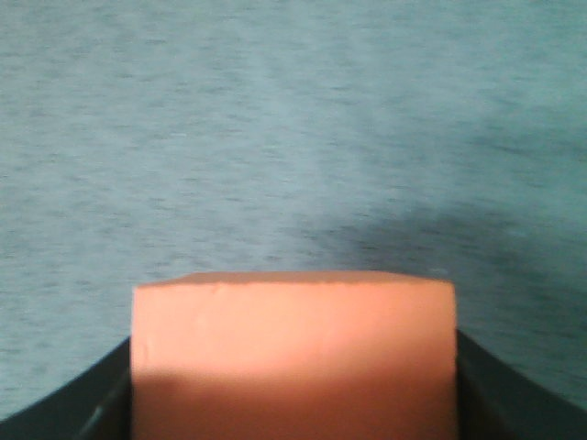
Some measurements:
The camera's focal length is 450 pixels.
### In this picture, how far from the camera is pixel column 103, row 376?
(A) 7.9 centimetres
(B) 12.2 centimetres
A

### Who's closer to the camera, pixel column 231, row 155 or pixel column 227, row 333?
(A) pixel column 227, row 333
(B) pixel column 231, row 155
A

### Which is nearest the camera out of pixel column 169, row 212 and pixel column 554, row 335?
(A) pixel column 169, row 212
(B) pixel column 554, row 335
B

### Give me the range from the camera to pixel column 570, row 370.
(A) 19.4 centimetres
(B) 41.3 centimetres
A

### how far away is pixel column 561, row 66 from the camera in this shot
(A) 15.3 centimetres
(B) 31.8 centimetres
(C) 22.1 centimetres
C

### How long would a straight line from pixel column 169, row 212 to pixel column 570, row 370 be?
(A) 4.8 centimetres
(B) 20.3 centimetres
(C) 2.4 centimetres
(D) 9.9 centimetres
B

